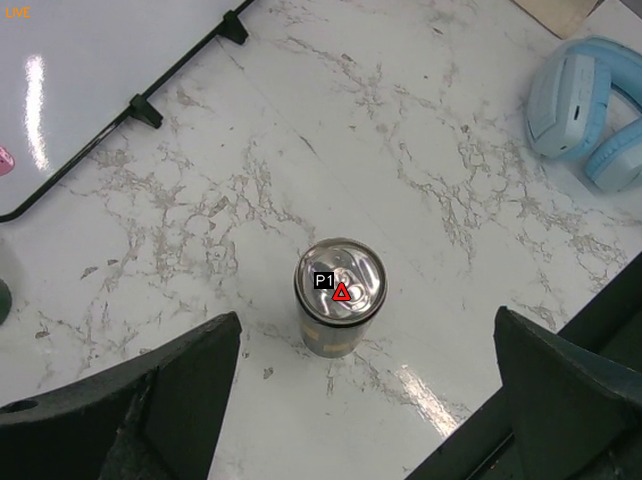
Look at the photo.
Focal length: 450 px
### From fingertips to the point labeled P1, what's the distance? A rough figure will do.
It's 0.12 m.

